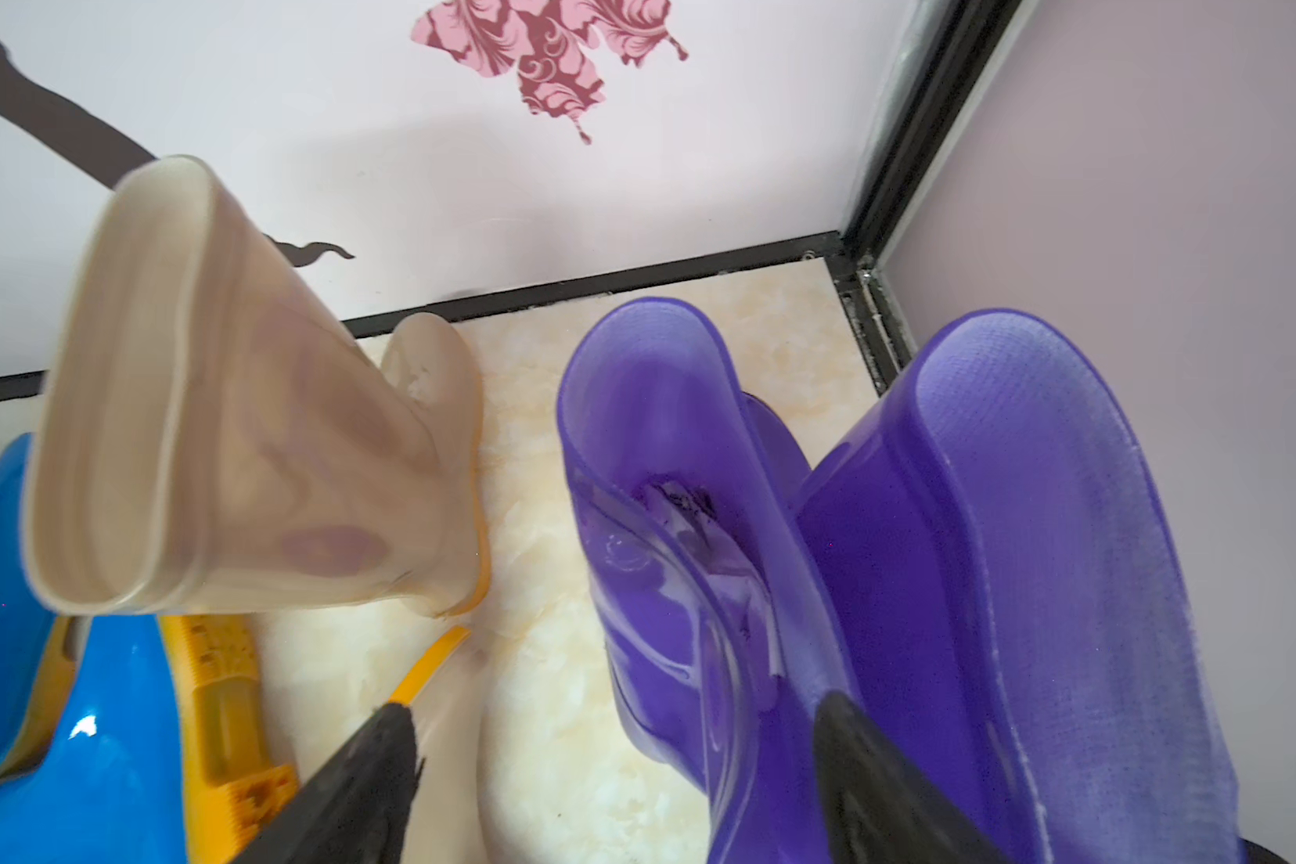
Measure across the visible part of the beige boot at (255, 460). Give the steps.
True size ≈ 14.2 cm
Edge pixels: (255, 228), (256, 609)
Size in the image = √((256 − 255)² + (609 − 228)²) = 381 px
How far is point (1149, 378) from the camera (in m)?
0.30
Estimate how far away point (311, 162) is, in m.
0.40
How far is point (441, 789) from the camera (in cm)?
29.6
